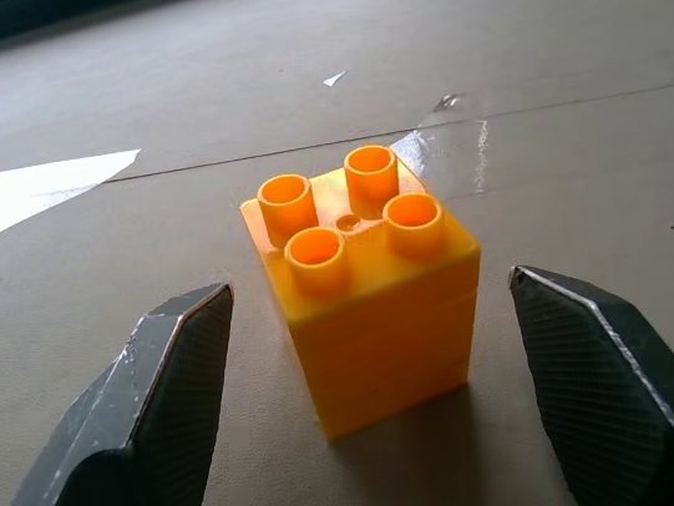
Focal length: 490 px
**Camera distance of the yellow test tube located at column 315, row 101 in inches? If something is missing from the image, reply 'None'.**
None

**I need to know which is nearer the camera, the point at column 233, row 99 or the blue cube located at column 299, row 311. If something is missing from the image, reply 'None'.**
None

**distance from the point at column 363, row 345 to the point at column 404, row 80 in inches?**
6.3

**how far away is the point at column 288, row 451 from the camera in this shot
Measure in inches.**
4.0

